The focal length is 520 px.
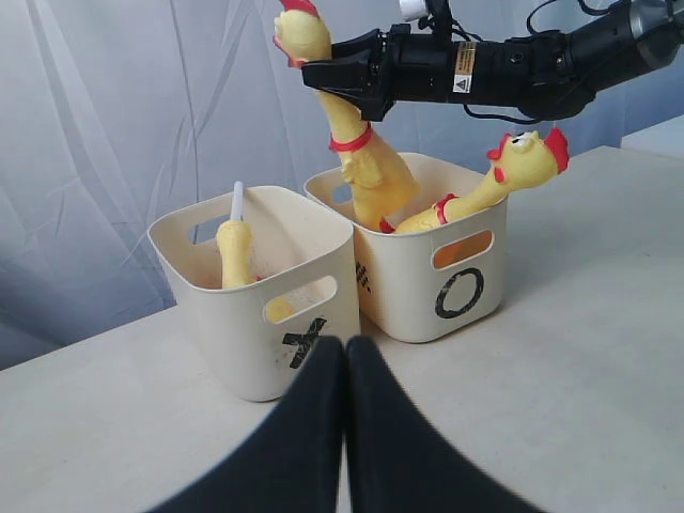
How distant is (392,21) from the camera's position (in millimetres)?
890

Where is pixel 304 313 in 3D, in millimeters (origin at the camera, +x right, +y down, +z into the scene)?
(-36, 80, 514)

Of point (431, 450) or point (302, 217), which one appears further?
point (302, 217)

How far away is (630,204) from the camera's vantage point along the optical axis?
32.88 inches

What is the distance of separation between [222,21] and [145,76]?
0.137 m

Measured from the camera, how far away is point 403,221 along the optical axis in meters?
0.618

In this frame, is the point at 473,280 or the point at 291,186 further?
the point at 291,186

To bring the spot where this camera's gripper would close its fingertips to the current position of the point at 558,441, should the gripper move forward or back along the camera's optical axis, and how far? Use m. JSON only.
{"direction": "forward", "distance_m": 0.332}

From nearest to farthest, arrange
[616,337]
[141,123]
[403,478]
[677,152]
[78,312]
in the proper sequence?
[403,478], [616,337], [141,123], [78,312], [677,152]

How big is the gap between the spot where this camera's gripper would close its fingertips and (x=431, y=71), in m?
0.421

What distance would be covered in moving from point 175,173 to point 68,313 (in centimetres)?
28.4

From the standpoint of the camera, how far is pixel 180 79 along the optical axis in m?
0.774

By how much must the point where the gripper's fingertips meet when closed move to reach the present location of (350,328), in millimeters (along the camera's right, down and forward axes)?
(8, 72, 445)

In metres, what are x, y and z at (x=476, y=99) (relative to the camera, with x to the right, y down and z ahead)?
(0.129, -0.126, 0.502)

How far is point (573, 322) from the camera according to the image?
59.3 centimetres

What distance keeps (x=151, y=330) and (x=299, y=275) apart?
0.302 m

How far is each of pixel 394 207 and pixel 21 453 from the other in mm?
460

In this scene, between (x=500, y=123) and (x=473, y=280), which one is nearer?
(x=473, y=280)

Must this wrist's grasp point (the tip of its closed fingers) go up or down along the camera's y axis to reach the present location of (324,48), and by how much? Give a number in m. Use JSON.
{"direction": "up", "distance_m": 0.203}

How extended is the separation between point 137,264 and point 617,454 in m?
0.704

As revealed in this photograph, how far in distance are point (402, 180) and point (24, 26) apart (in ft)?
1.681

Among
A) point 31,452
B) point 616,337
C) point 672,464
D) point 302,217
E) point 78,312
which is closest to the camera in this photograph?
point 672,464

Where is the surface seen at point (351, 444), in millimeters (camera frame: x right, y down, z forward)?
(2, 37, 93)

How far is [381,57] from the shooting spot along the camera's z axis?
0.490 m

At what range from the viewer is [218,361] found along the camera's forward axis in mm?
536

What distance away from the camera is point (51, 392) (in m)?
0.602

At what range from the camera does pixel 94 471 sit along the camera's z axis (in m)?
0.489
